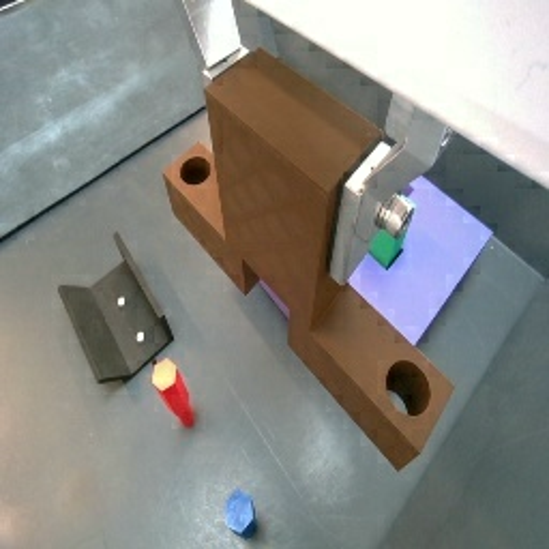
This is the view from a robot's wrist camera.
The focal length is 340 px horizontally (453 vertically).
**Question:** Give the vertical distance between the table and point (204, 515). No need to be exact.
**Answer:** 0 centimetres

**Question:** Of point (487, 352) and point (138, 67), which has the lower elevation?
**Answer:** point (487, 352)

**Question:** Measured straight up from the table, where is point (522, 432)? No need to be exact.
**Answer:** 5 centimetres

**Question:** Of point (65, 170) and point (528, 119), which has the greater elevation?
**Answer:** point (528, 119)

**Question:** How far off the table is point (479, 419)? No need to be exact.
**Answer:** 2 centimetres

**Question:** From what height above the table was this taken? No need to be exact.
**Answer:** 37 centimetres

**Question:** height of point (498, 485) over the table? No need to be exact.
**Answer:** 6 centimetres

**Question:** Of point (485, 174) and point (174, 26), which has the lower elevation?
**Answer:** point (485, 174)

